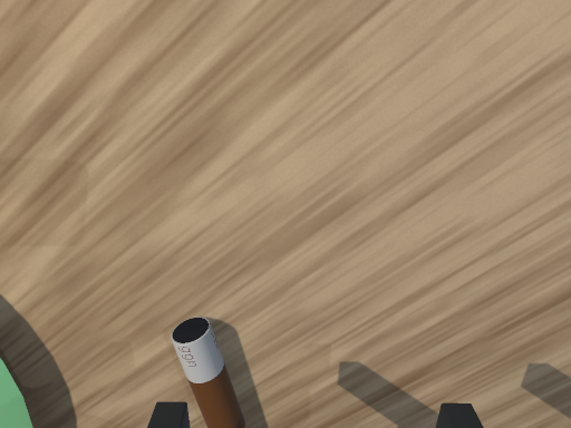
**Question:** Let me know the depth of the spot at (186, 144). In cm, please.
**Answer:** 16.7

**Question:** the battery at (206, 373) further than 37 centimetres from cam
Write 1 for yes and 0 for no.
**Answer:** 0

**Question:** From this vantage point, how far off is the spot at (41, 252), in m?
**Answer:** 0.189

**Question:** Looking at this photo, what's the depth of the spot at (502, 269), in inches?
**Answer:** 7.4

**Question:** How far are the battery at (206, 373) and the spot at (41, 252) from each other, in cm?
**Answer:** 9.0

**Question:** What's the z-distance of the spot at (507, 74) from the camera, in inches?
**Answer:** 6.0

